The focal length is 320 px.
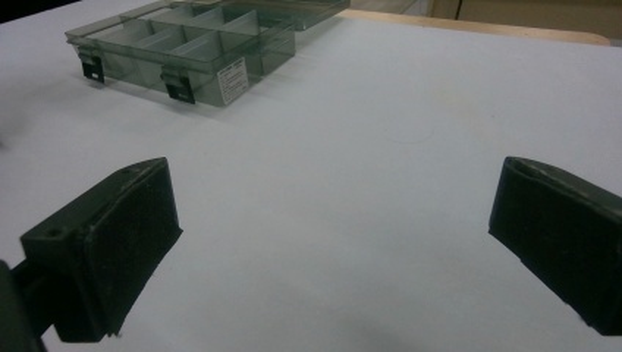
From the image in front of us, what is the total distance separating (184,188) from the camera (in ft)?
0.675

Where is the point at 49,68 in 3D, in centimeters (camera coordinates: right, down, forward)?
(-30.1, -12.4, 36.4)

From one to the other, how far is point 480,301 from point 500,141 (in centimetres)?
12.6

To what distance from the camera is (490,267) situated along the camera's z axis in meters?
0.153

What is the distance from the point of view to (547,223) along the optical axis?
7.3cm

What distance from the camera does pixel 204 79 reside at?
0.848 ft

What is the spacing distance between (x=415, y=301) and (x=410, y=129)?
0.440 feet

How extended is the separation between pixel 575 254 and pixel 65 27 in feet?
2.097

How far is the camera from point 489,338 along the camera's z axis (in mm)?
130

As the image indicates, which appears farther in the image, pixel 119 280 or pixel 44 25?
pixel 44 25

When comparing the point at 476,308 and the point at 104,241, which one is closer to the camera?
the point at 104,241

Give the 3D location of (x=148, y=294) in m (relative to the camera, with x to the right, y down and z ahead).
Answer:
(-0.078, 0.057, 0.153)

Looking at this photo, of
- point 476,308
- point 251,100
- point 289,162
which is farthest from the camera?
point 251,100

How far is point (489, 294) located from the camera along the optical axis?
14.3 cm

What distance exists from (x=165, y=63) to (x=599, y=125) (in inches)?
13.13

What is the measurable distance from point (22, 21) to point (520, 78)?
0.714m

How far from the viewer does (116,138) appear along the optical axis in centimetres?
25.1

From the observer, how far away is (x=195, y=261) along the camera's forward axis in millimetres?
165

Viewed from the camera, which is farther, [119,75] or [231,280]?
[119,75]

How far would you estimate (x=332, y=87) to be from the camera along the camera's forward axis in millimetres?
293

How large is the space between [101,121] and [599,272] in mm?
322

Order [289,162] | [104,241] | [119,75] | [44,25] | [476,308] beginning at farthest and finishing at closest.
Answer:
1. [44,25]
2. [119,75]
3. [289,162]
4. [476,308]
5. [104,241]

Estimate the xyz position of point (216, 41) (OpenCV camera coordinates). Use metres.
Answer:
(-0.089, -0.127, 0.301)
